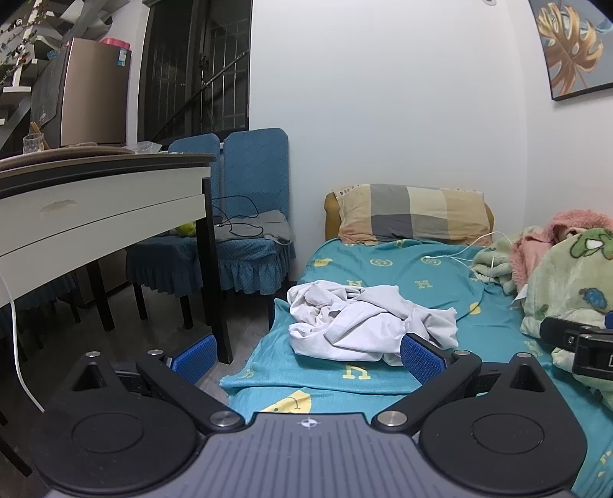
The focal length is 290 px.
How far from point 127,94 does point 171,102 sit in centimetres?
39.3

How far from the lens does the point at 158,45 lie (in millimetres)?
1394

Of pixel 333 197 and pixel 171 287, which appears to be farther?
pixel 333 197

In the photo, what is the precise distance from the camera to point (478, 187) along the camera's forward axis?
125.9cm

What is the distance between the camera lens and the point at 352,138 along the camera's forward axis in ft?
4.37

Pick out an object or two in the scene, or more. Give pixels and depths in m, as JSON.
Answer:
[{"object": "teal bed sheet", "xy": [414, 276], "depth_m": 0.808}, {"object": "desk", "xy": [96, 207], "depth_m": 0.430}, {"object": "crumpled white garment", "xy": [368, 326], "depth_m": 0.457}]

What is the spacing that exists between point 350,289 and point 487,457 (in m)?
0.54

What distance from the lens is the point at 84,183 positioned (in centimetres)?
38.9

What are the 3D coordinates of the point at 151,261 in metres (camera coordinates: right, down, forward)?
(-0.723, -0.030, 1.172)

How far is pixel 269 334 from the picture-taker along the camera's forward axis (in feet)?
1.94

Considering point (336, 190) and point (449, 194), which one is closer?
point (449, 194)

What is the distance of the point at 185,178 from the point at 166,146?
1131 millimetres

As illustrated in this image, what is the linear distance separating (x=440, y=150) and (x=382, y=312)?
1.15 metres

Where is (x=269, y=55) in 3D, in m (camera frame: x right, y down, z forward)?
(-0.222, -1.177, 1.258)

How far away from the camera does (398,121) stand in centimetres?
125.5

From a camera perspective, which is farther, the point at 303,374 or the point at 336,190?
the point at 336,190

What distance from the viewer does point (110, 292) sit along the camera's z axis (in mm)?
1541

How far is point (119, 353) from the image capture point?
3.449 feet
